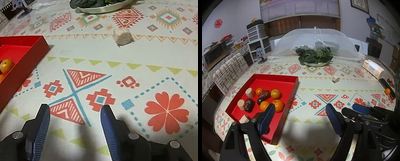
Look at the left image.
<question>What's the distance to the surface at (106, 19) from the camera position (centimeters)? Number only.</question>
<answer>30.0</answer>
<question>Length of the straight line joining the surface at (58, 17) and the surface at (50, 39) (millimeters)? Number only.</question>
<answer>113</answer>
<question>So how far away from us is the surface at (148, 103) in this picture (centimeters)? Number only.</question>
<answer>16.1</answer>
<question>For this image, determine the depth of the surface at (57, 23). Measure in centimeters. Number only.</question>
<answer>35.2</answer>
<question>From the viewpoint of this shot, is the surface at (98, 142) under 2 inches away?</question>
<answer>no</answer>
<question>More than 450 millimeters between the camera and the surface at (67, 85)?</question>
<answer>no</answer>
